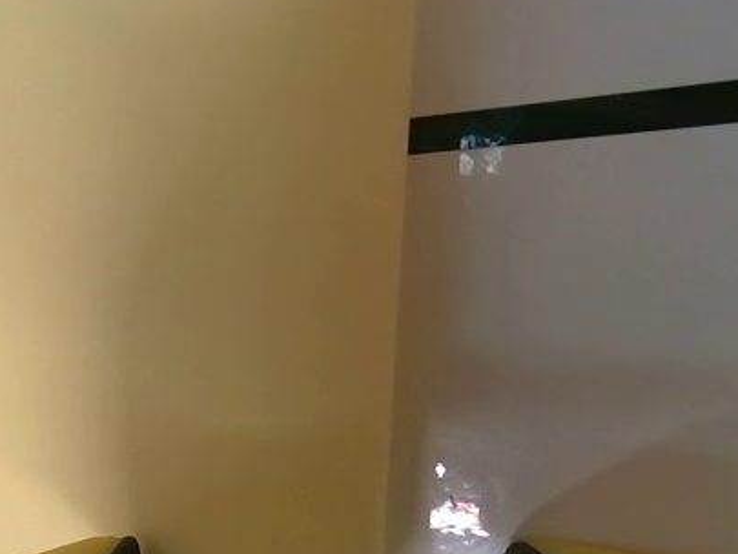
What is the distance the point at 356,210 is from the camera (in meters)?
0.084

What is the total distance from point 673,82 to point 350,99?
3.2cm

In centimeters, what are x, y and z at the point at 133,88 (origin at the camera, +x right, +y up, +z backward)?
(-2.9, 2.3, -8.8)

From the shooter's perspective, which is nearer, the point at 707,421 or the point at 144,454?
the point at 707,421

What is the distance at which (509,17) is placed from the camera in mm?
75

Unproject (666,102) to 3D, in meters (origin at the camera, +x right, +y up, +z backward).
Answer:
(0.029, 0.017, -0.073)

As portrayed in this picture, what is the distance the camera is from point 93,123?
0.091 m

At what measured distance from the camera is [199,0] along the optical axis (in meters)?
0.082

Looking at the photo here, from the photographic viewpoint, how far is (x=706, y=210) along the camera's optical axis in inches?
2.90

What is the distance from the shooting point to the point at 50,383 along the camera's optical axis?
0.346 ft

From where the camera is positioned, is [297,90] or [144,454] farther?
[144,454]

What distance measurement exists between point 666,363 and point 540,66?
0.111ft

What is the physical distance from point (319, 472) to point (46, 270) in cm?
4.8

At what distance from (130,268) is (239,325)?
17 mm

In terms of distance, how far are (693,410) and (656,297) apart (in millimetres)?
13

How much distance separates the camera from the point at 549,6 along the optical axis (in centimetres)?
7.3

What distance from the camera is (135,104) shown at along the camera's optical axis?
8.8 centimetres

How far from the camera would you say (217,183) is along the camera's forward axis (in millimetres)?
87

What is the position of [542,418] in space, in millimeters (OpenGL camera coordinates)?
(20, -16, -84)

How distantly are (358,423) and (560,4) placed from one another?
5.3 cm
